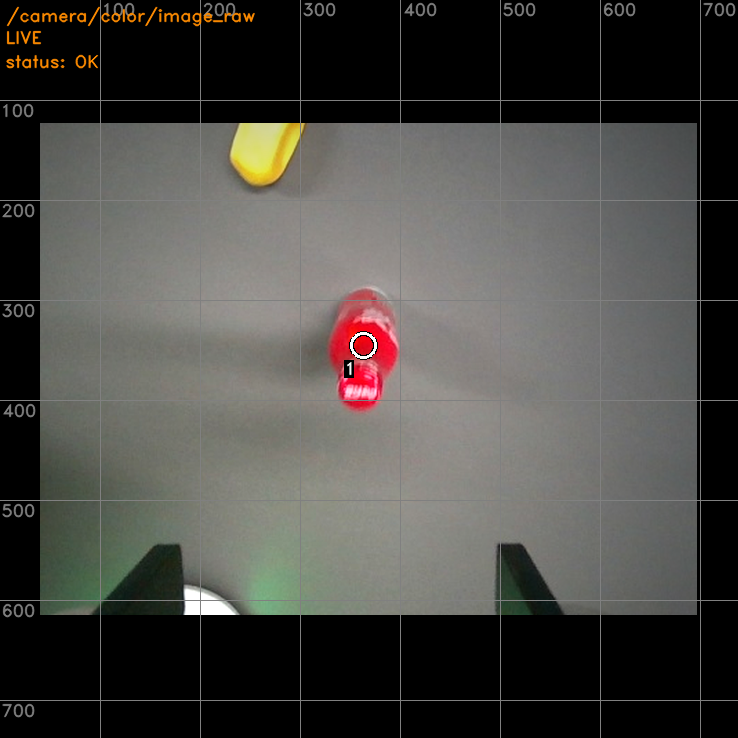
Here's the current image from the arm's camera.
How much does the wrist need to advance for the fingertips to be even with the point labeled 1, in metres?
0.21 m
